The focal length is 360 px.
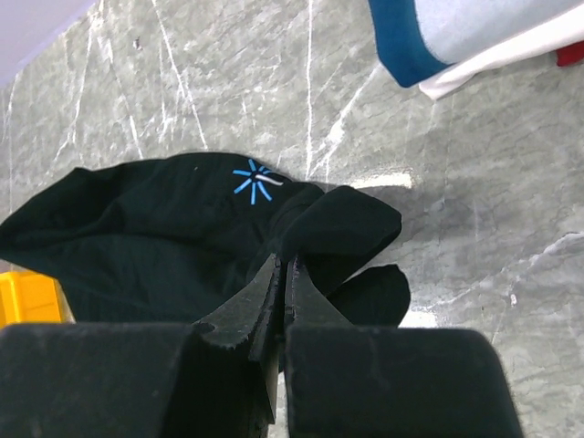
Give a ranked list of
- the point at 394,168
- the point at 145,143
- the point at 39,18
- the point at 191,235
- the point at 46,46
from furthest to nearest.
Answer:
the point at 46,46 → the point at 39,18 → the point at 145,143 → the point at 191,235 → the point at 394,168

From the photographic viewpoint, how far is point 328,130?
0.312 meters

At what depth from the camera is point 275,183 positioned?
0.334m

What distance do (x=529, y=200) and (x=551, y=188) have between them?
14 millimetres

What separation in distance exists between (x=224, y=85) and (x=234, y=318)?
0.333 metres

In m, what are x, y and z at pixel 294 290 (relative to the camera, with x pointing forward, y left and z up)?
(0.101, 0.001, -0.021)

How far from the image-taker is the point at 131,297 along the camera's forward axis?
401 mm

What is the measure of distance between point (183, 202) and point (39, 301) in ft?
1.230

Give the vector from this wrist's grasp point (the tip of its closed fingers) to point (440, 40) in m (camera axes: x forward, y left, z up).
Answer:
(0.060, -0.088, 0.122)

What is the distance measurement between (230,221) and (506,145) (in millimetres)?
243

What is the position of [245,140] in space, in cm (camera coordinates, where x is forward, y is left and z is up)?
(36.0, 5.4, 7.7)

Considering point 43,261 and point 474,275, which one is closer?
point 474,275

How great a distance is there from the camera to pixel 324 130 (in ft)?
1.029

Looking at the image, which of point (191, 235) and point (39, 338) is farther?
point (191, 235)

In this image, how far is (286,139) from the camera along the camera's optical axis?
0.335 m

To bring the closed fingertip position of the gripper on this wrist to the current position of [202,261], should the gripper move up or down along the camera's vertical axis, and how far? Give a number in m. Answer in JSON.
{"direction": "down", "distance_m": 0.026}

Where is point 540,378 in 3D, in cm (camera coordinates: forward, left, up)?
(24.4, -16.6, -11.1)

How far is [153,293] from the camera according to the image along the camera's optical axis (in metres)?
0.384

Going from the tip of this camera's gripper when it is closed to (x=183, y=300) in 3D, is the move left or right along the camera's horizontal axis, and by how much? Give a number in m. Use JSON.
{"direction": "left", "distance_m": 0.113}

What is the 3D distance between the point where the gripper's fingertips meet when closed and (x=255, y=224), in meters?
0.195

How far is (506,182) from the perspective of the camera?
246 millimetres

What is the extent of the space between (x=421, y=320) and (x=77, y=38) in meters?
0.571

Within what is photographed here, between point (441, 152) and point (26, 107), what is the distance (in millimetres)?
663

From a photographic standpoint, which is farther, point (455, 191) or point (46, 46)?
point (46, 46)

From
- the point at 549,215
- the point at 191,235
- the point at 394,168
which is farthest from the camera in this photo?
the point at 191,235

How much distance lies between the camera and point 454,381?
0.030m

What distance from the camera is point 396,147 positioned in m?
0.283
